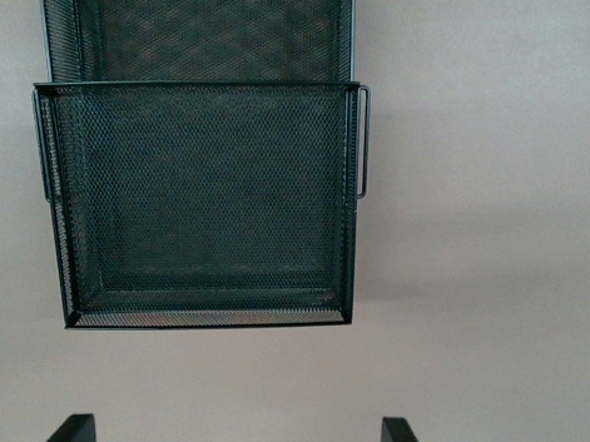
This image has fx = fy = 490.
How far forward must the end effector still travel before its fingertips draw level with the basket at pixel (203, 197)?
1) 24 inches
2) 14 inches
2)
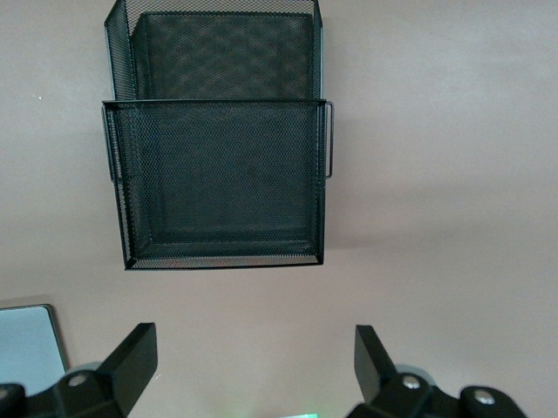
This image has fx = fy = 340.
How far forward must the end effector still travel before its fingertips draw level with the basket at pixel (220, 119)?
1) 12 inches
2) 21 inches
1)
